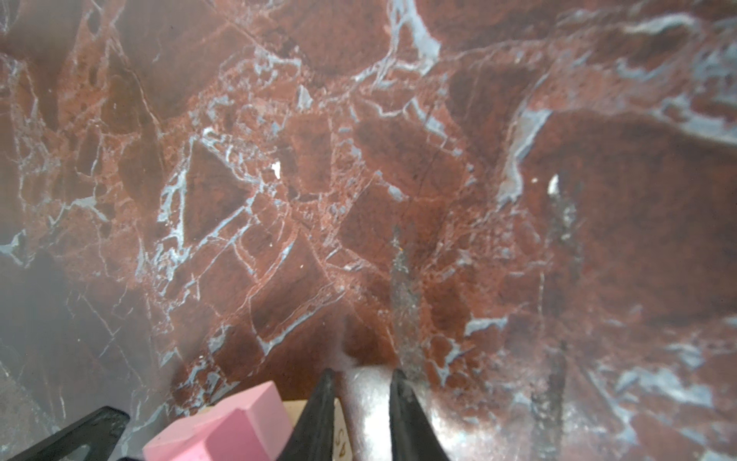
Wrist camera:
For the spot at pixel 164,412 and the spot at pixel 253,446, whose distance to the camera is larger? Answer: The farther one is the spot at pixel 164,412.
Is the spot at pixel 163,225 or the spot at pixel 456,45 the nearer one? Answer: The spot at pixel 456,45 is closest.
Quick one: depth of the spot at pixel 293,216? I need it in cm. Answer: Approximately 11.1 cm.
